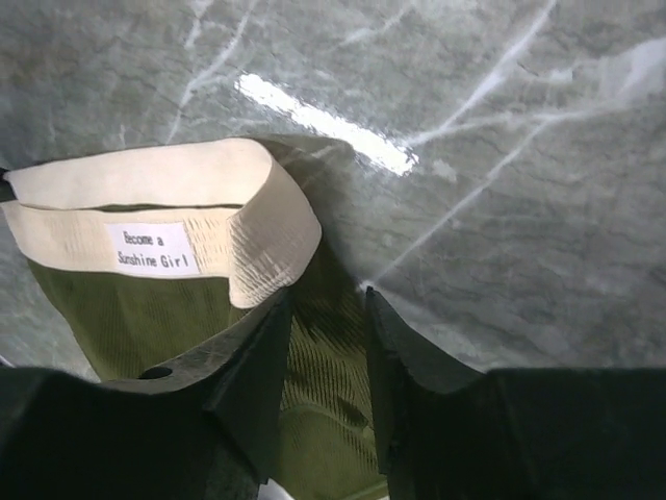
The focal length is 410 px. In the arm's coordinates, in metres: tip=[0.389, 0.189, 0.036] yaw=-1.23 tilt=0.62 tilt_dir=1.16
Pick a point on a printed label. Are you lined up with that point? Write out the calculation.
Printed label: pixel (149, 249)
Where the gripper would land if lowered vertically: (353, 271)
Error right in the picture ≈ -0.113 m
Error up in the picture ≈ -0.012 m (measured in the arm's xy plane; from this camera angle, the point appears above the landing spot)
Picture right, in the arm's axes = (cos(yaw), sin(yaw)) = (cos(-1.23), sin(-1.23)) = (0.334, -0.942)
Picture up, in the arm's axes = (-sin(yaw), cos(yaw)) = (0.942, 0.334)
Move = error right × picture right + error up × picture up = -0.113 × (0.334, -0.942) + (-0.012) × (0.942, 0.334) = (-0.049, 0.102) m
Goal = tip + move = (0.389, 0.189) + (-0.049, 0.102) = (0.340, 0.291) m
Length of the move = √((-0.049)² + 0.102²) = 0.113 m
Lined up (within 0.02 m)? 0.113 ≥ 0.02, so no
